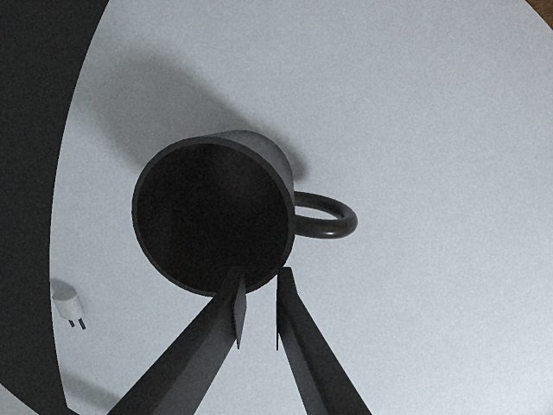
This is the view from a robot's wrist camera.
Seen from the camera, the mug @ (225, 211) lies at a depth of 20.8 centimeters.
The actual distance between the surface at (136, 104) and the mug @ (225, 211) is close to 10.9 centimeters.
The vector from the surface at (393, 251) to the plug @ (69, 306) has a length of 32.1 centimeters.
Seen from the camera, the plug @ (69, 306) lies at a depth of 23.1 centimeters.
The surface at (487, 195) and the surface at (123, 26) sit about 33.3 centimeters from each other.
